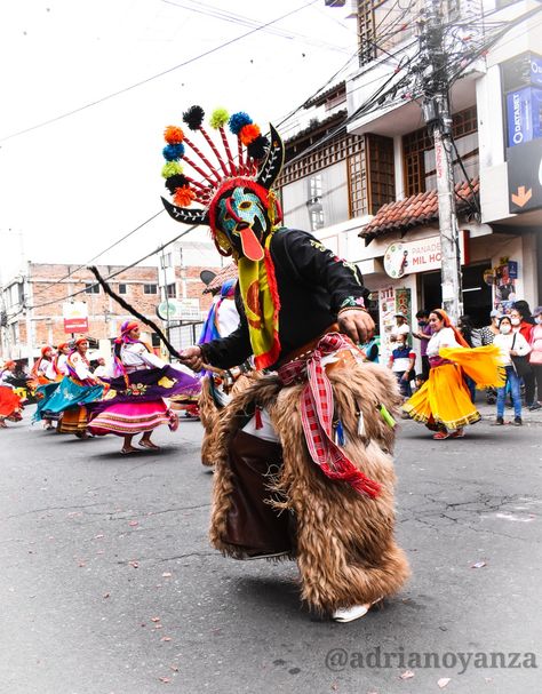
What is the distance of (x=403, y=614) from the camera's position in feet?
8.79

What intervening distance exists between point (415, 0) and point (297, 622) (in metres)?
12.1

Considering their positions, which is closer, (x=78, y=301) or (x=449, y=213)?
(x=449, y=213)

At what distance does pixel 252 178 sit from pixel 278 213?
21 cm

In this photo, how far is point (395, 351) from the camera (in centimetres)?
1166

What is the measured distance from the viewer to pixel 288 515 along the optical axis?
296 centimetres

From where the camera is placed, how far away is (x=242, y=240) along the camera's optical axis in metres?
2.77

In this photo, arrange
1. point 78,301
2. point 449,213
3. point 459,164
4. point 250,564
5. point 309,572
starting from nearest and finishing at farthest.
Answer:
point 309,572
point 250,564
point 449,213
point 459,164
point 78,301

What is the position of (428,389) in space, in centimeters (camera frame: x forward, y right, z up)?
(815, 208, -56)

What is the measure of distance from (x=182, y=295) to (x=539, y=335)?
41861 mm

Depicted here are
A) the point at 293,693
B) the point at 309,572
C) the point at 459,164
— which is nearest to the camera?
the point at 293,693

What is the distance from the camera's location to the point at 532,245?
12695mm

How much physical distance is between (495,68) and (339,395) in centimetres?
1205

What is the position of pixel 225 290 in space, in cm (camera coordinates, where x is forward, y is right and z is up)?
(636, -47, 58)

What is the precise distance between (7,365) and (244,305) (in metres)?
14.5

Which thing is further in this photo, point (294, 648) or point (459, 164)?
point (459, 164)

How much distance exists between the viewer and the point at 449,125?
36.1ft

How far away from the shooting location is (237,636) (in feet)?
8.48

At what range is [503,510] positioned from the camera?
4.34 metres

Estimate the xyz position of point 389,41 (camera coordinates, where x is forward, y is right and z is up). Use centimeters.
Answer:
(1488, 286, 738)

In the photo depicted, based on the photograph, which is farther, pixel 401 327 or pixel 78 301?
pixel 78 301

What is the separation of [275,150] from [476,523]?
8.96 feet

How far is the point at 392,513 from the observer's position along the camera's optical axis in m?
2.76
